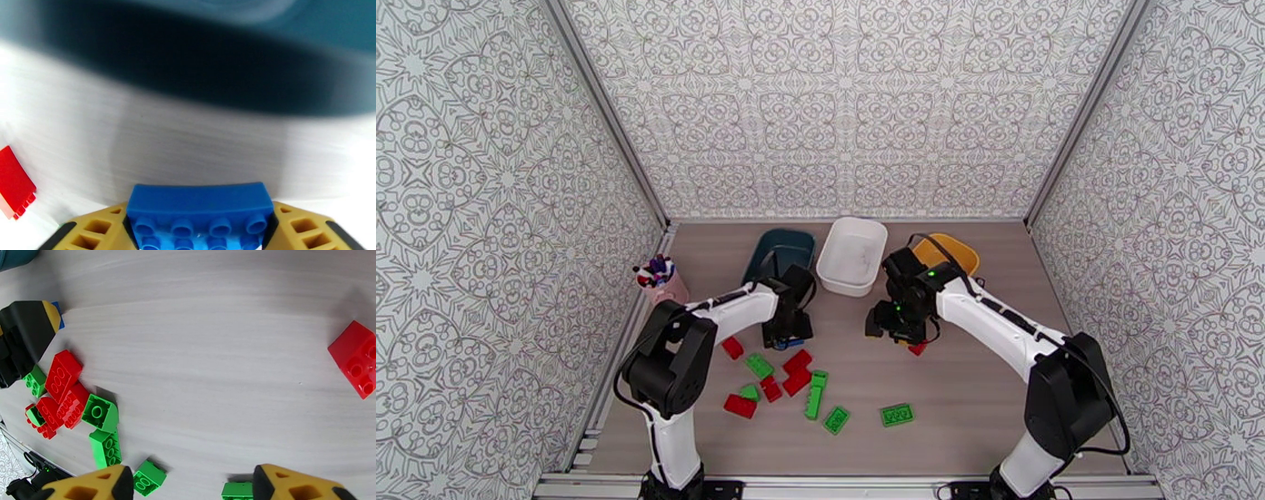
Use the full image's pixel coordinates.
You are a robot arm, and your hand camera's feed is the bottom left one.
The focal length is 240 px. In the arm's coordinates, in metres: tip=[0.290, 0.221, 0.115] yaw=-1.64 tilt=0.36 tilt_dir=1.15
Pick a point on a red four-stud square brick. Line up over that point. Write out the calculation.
Red four-stud square brick: at (361, 359)
Spot straight below the gripper: (243, 380)
Error right in the image: about 0.077 m
Error up in the image: about 0.038 m
Image right, in the arm's axes = (cos(yaw), sin(yaw)) = (cos(-1.64), sin(-1.64)) = (-0.069, -0.998)
Image up, in the arm's axes = (-sin(yaw), cos(yaw)) = (0.998, -0.069)
Move = error right * image right + error up * image up = 0.077 * (-0.069, -0.998) + 0.038 * (0.998, -0.069) = (0.033, -0.079) m
Target = tip + move = (0.290, 0.221) + (0.033, -0.079) = (0.323, 0.142) m
Length of the move = sqrt(0.033^2 + (-0.079)^2) = 0.086 m
Lined up before the move (within 0.02 m)? 0.086 >= 0.02, so no
